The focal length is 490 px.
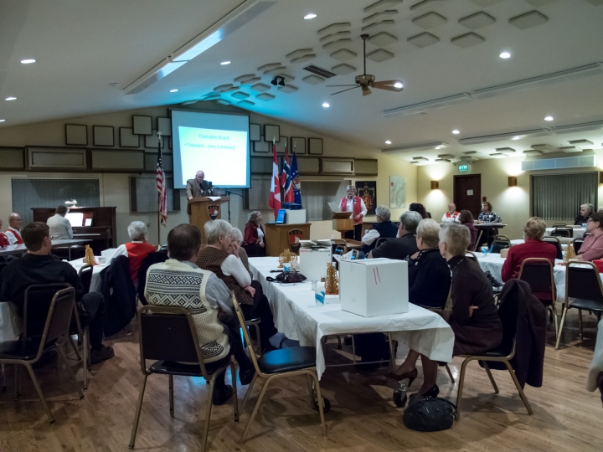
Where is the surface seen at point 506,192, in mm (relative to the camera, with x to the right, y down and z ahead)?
(5579, -901, 13422)

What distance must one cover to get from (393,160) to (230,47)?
29.5 feet

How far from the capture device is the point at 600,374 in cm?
186

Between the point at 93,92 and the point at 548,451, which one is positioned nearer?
the point at 548,451

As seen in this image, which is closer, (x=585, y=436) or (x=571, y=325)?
(x=585, y=436)

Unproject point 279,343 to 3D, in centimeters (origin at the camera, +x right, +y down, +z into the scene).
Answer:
(-21, 113, 472)

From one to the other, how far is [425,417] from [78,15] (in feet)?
13.9

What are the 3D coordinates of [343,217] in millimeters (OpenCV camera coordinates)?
(924, -192, 10766)

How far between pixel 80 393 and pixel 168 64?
447 centimetres

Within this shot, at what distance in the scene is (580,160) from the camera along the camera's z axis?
11.8 m

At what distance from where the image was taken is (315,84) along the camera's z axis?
9.22 metres

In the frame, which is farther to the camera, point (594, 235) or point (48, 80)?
point (48, 80)

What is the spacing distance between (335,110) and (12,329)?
8.77 metres

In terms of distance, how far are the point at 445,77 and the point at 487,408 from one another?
6.39 meters

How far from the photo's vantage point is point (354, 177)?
14.2 meters

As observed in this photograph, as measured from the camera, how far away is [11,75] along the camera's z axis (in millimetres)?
5895

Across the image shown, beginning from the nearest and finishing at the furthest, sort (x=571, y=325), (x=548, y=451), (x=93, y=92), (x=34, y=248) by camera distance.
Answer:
(x=548, y=451), (x=34, y=248), (x=571, y=325), (x=93, y=92)

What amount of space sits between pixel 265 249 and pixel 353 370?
18.0ft

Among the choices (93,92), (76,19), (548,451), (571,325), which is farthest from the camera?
(93,92)

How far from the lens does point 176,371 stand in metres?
2.84

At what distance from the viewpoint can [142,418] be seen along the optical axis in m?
3.24

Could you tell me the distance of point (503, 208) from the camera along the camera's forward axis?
13539 mm

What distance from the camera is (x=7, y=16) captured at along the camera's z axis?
369 cm
